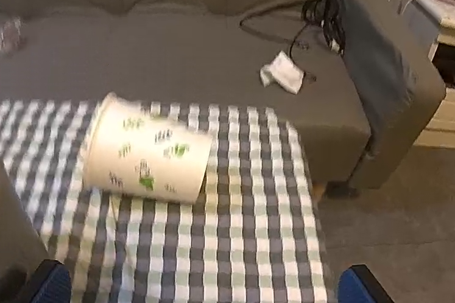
[request] If the white leaf-print paper cup were shoved to the right across the picture, would it head toward the edge or the middle?
[reply] the middle
[request] Would the white leaf-print paper cup mostly fit inside a crop of the image's right half?
[reply] no
